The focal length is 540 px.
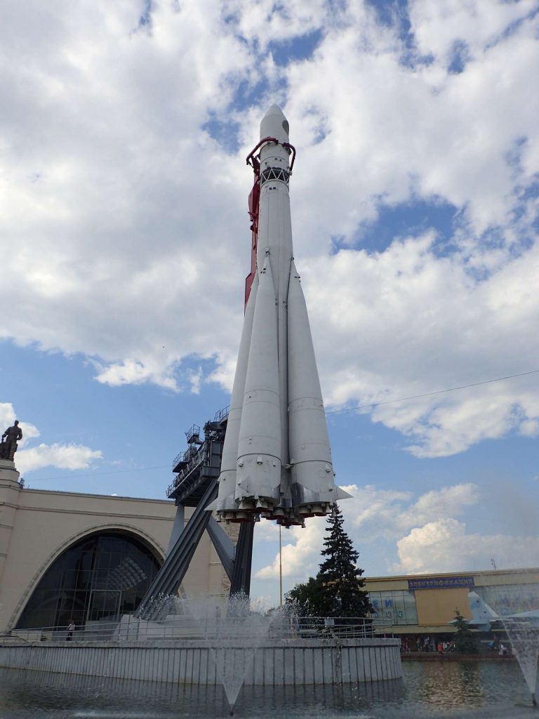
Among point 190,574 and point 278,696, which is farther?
point 190,574

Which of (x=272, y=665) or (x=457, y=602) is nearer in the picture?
(x=272, y=665)

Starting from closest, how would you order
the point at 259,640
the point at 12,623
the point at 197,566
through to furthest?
the point at 259,640, the point at 12,623, the point at 197,566

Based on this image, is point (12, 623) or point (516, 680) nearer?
point (516, 680)

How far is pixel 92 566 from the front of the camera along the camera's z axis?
40812mm

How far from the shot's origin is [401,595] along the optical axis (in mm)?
39906

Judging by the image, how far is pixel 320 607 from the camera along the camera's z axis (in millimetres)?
33188

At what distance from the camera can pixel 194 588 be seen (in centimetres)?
4097

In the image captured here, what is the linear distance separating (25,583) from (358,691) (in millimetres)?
29645

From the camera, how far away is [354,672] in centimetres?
1672

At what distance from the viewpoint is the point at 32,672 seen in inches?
909

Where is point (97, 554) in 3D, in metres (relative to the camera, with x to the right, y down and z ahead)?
(-13.27, 15.00, 41.25)

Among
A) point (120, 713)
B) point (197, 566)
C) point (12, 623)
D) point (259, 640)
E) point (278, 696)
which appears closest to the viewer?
point (120, 713)

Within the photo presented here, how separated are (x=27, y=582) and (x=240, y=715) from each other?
102 ft

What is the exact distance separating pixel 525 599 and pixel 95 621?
32927mm

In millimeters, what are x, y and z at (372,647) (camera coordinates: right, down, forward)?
(3365, 9428, 17531)

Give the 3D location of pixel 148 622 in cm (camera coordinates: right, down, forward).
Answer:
(-482, 1047, 2134)

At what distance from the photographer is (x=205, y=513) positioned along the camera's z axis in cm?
2597

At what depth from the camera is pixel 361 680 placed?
55.0ft

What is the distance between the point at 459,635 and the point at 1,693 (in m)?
25.6

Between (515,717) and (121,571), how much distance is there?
36.8 metres

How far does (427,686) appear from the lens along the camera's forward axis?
1622 centimetres

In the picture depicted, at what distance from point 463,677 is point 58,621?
30.7 meters
